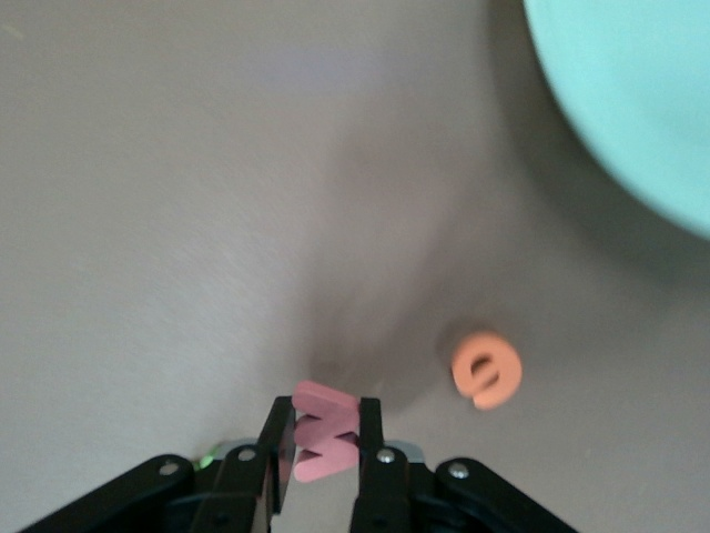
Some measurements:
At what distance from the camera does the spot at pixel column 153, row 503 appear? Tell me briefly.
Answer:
It's roughly 9.9 centimetres from the lens.
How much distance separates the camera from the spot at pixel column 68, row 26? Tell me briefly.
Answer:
It's roughly 15.8 centimetres from the lens.
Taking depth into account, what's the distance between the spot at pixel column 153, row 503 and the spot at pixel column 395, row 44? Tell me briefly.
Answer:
Approximately 15.7 centimetres.
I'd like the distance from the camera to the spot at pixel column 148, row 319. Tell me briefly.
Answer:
The spot at pixel column 148, row 319 sits about 17.4 centimetres away.
